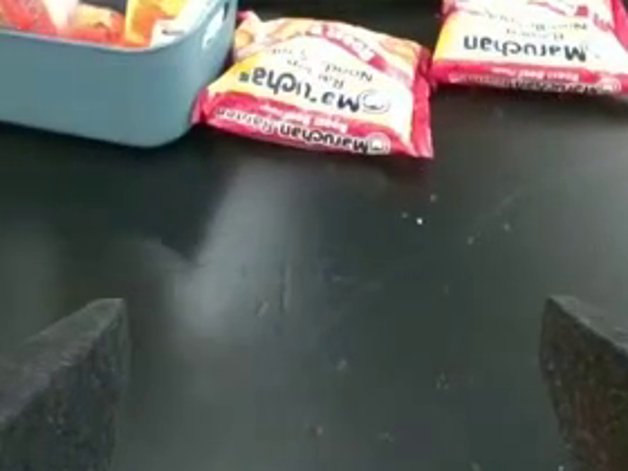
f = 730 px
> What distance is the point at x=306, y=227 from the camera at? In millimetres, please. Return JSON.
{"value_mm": 394}
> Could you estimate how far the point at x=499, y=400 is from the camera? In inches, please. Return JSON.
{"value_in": 12.7}
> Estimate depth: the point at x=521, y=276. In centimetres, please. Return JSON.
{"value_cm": 37.4}
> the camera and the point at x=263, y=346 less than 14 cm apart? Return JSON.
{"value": false}
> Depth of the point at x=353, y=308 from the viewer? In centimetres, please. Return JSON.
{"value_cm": 35.7}
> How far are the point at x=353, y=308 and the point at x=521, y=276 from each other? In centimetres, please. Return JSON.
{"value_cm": 8.8}
